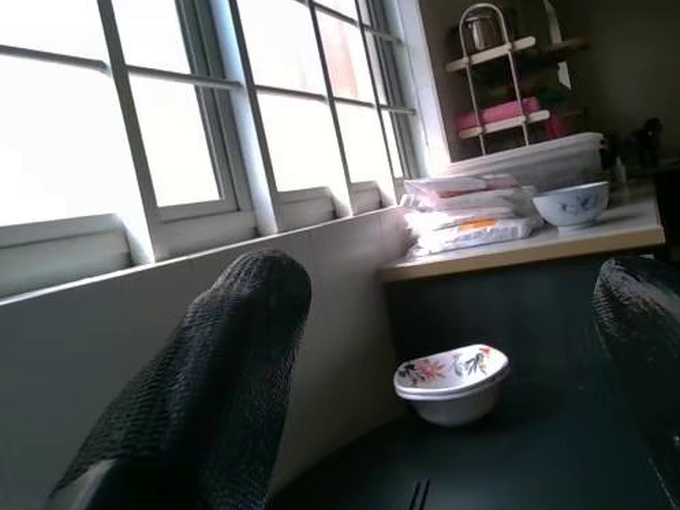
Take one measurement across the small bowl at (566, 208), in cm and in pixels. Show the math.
Actual size ≈ 9.7 cm
Opposite edges: (540, 214), (607, 201)
Size in pixels = √((607 − 540)² + (214 − 201)²) = 68 px
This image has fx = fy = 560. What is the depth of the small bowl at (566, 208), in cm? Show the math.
Distance from the camera = focal length × actual size / size in pixels = 560 × 9.7 / 68 = 79.9 cm
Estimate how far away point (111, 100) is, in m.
0.531
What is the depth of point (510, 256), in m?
0.770
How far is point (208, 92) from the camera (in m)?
0.701
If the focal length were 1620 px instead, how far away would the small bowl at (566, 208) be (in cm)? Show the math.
Distance from the camera = focal length × actual size / size in pixels = 1620 × 9.7 / 68 = 231.1 cm
